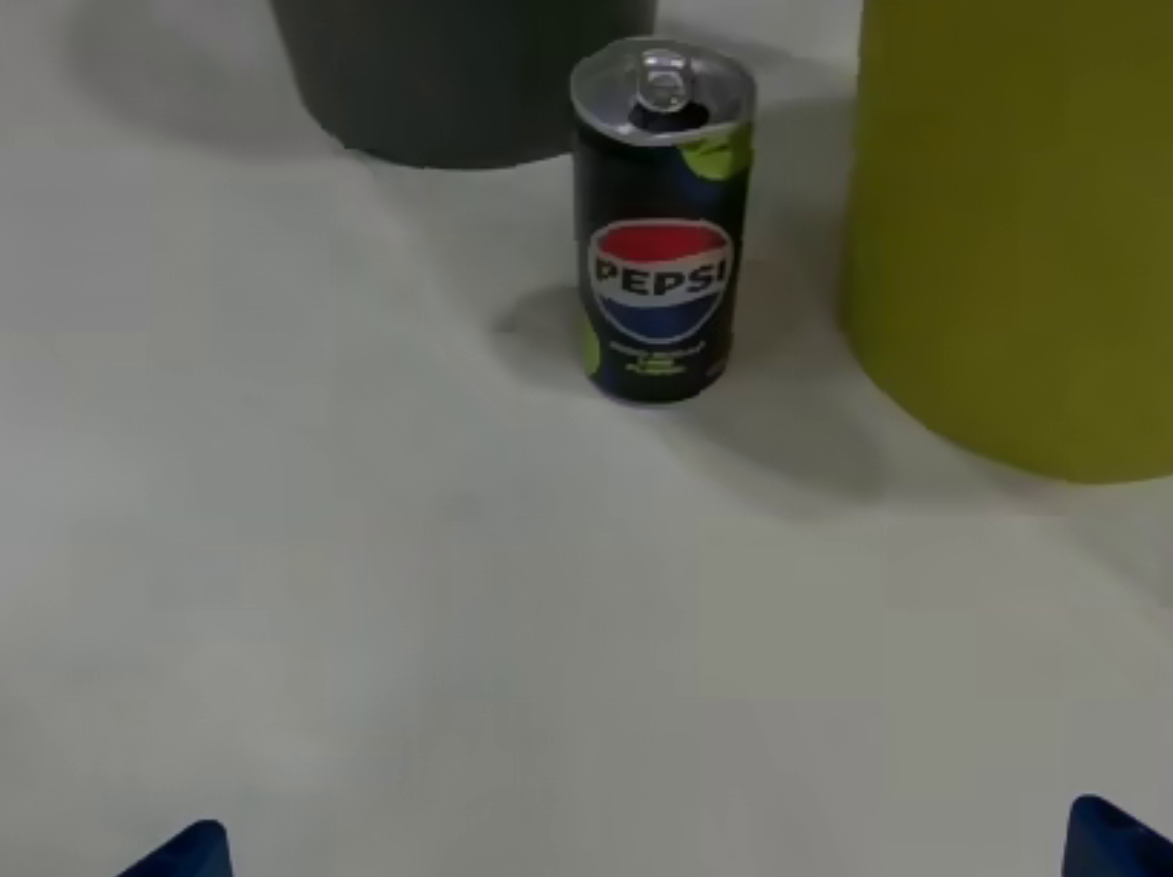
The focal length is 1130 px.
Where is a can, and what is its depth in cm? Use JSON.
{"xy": [666, 156], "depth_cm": 30.1}
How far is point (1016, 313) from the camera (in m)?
0.319
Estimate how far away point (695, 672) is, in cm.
31.4
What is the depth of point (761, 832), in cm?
28.4
